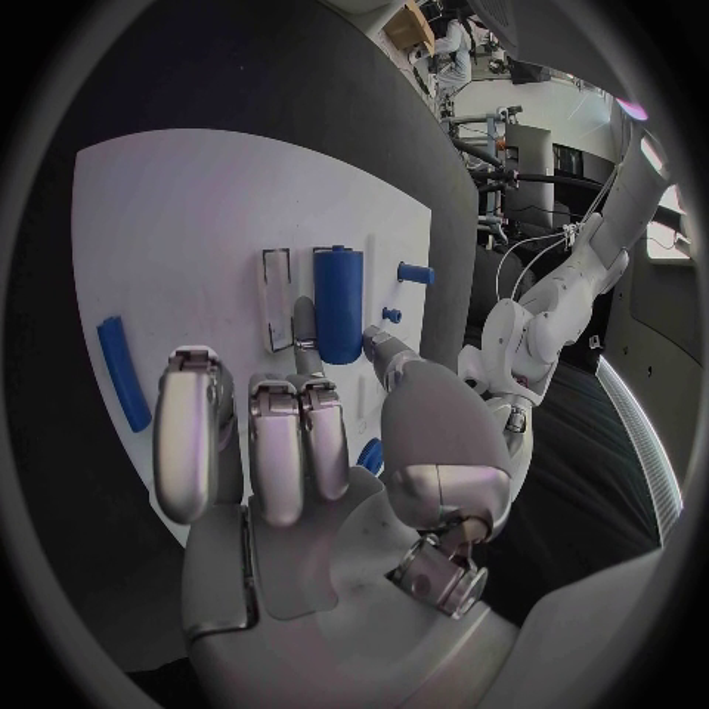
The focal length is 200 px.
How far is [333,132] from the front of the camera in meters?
0.130

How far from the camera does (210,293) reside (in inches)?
3.90

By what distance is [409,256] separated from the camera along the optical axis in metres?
0.242

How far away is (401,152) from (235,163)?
0.681 ft

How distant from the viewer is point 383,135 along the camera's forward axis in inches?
6.72

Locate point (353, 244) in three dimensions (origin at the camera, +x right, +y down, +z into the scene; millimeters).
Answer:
(3, -79, 172)

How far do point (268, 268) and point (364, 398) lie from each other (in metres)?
0.163

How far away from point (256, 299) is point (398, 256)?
0.168 meters

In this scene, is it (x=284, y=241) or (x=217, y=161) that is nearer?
(x=217, y=161)

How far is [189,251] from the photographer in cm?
8.4

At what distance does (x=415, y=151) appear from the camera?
0.720 ft

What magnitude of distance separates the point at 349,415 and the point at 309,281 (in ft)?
0.444

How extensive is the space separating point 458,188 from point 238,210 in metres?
0.483

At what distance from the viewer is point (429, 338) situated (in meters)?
0.374

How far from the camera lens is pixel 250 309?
121mm

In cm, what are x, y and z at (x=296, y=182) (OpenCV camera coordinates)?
(-3.9, -9.8, 12.0)

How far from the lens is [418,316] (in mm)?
303

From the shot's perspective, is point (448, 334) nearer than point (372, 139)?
No

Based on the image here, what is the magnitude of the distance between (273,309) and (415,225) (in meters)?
0.223

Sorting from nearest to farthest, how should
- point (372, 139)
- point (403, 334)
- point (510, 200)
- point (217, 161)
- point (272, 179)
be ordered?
point (217, 161)
point (272, 179)
point (372, 139)
point (403, 334)
point (510, 200)

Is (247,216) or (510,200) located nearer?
(247,216)

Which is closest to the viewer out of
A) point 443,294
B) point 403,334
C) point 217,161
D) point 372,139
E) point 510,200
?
point 217,161

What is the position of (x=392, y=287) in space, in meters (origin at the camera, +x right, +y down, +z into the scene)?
(0.050, -0.060, 0.224)
